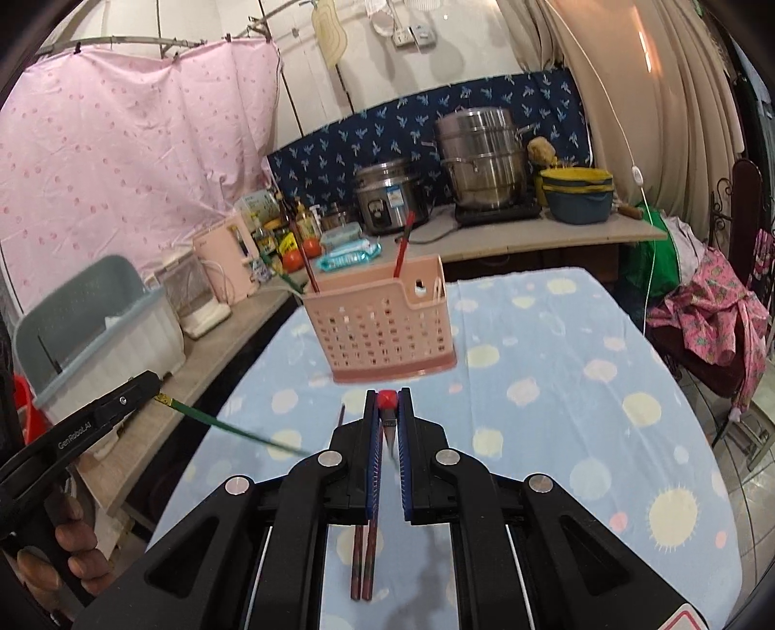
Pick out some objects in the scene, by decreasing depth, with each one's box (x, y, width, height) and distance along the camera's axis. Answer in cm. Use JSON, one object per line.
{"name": "red tomato", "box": [303, 238, 19, 21], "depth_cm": 106.1}
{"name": "red tomato", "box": [282, 249, 22, 24], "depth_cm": 98.6}
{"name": "silver rice cooker", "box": [355, 158, 74, 78], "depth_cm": 95.7}
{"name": "blue wet wipes pack", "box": [316, 239, 65, 33], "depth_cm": 84.8}
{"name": "pink plastic basket", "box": [304, 256, 153, 127], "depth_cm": 38.3}
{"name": "brown wooden chopstick", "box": [350, 525, 13, 75], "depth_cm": 20.8}
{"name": "brown wooden chopstick", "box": [361, 424, 23, 177], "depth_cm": 20.2}

